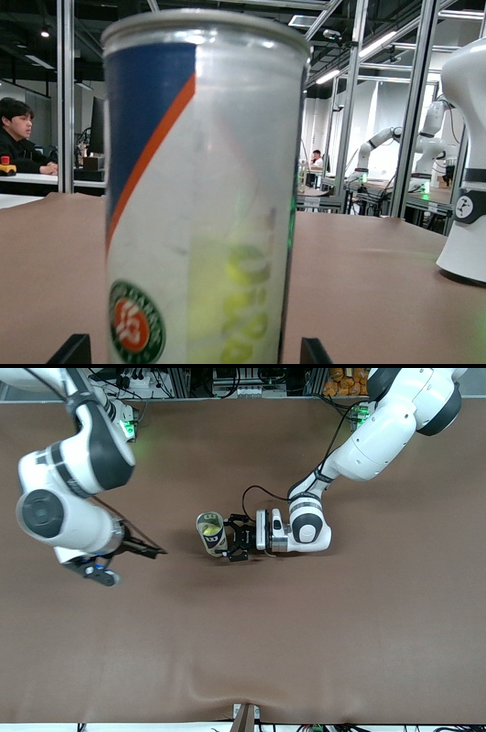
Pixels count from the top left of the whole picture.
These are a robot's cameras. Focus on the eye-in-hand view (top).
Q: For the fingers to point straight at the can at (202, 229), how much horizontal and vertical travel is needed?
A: Just 0.6 centimeters right and 6.5 centimeters up.
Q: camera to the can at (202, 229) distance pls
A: I'd say 10.7 centimeters.
